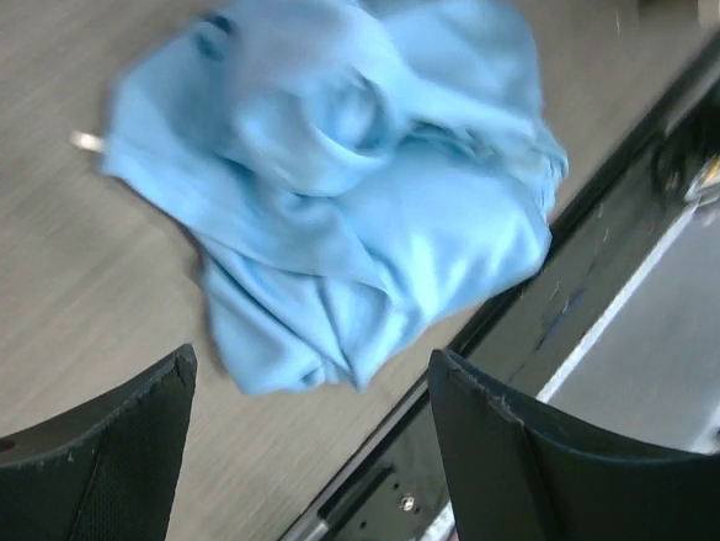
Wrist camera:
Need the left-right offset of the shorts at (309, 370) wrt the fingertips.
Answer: That's 0.7 centimetres left.
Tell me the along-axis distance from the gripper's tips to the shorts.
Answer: The shorts are 7.1 centimetres ahead.
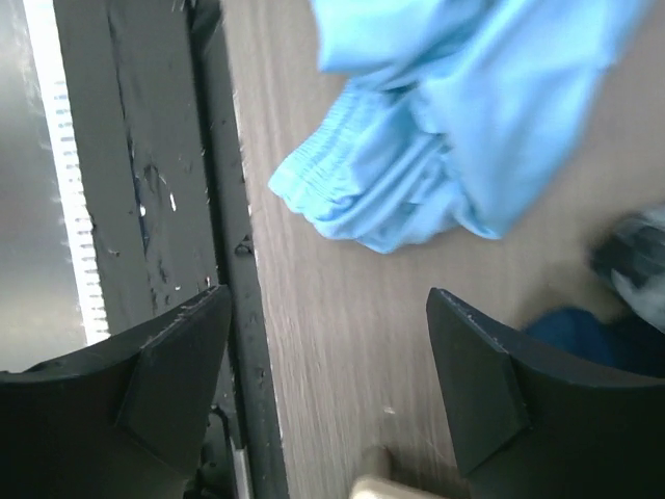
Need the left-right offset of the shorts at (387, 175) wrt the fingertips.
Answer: That's 3.8 centimetres right.
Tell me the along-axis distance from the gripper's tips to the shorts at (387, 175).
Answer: The shorts at (387, 175) are 13.4 centimetres ahead.
